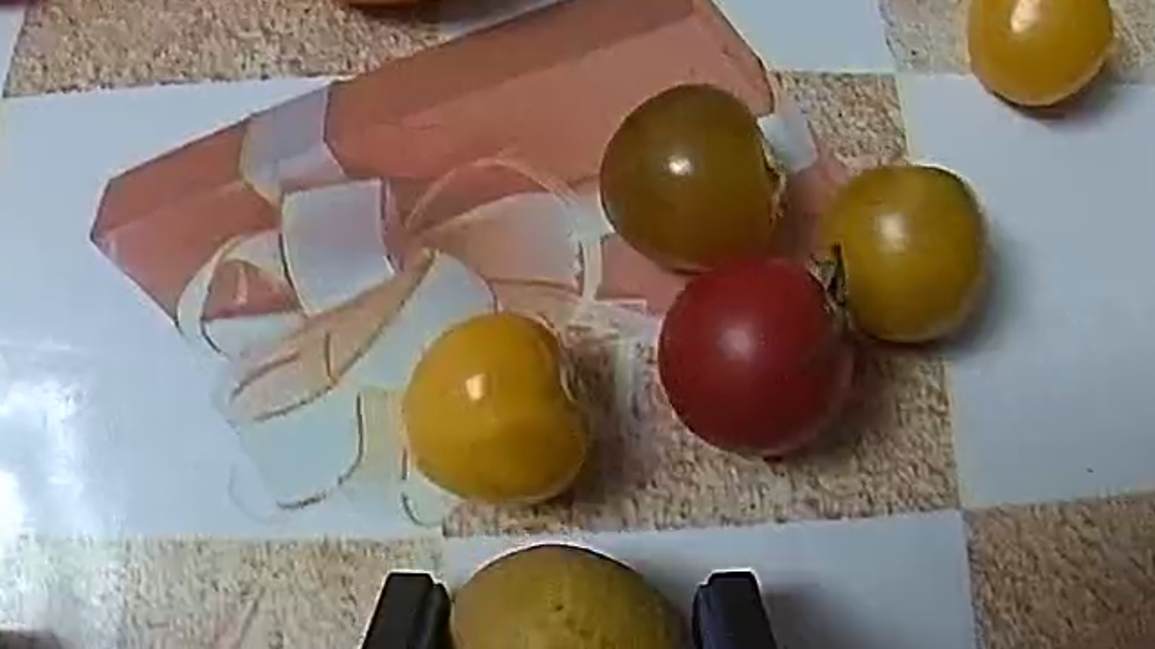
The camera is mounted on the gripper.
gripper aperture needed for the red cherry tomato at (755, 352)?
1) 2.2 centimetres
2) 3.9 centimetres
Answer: 1
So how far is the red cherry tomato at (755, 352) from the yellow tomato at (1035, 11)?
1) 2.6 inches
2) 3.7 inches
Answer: 1
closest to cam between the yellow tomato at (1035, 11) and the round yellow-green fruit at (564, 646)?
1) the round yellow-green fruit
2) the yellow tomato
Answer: 1
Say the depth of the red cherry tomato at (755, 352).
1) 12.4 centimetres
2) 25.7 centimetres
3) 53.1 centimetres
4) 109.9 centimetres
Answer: 1
